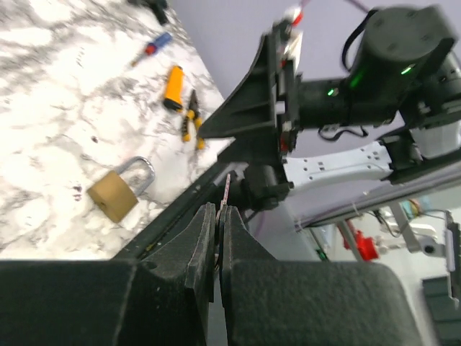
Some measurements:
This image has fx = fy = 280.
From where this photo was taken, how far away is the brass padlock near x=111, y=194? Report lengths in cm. 35.6
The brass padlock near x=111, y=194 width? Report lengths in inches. 2.0
